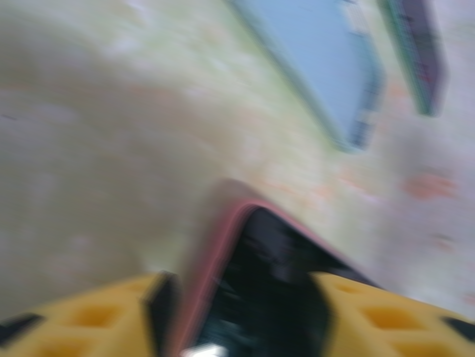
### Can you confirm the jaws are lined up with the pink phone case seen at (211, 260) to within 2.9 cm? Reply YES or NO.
YES

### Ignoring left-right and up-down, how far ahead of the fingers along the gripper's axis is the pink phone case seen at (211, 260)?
1.0 cm

